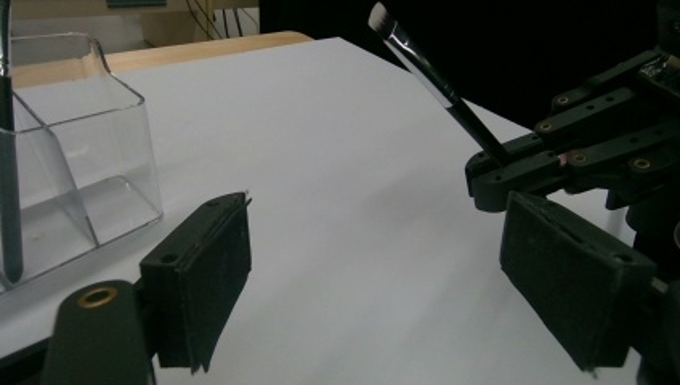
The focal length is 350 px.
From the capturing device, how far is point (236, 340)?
0.599 feet

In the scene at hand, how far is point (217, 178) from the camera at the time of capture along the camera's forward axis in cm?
27.2

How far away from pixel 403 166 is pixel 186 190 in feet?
0.64

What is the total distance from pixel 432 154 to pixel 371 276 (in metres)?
0.18

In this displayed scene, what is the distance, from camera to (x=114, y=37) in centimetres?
181.3

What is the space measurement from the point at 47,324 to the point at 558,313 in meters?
0.22

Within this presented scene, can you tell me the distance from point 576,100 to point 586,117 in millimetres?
16

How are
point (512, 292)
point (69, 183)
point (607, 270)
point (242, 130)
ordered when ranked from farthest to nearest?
point (242, 130)
point (512, 292)
point (69, 183)
point (607, 270)

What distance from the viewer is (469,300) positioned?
0.759 feet

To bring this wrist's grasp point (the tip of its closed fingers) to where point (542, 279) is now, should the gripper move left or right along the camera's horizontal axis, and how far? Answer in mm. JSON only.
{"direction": "right", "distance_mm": 37}

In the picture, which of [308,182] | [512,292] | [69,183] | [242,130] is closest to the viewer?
[69,183]

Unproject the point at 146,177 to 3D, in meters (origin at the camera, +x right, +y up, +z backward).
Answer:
(-0.115, 0.009, -0.206)

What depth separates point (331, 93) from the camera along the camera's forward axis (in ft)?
1.40

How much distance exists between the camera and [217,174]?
0.28 m

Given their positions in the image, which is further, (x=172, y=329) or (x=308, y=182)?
(x=308, y=182)

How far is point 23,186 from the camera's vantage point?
6.11 inches

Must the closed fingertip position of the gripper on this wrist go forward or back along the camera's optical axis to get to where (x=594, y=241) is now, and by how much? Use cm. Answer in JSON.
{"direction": "back", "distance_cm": 4.5}

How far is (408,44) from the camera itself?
12.0 cm

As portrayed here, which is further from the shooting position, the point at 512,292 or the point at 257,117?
the point at 257,117

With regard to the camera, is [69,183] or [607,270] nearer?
[607,270]

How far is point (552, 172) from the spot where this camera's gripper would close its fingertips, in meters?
0.10

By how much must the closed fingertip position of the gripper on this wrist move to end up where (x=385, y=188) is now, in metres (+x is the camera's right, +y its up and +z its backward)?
(0.030, 0.011, -0.193)

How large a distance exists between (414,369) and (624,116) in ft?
0.56

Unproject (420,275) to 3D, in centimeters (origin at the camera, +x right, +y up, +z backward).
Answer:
(5.5, -5.7, -24.0)

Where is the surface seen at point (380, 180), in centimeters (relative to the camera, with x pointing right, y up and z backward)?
(3.6, 1.1, -31.3)

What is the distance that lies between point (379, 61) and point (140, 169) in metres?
0.44

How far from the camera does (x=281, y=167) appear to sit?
0.30m
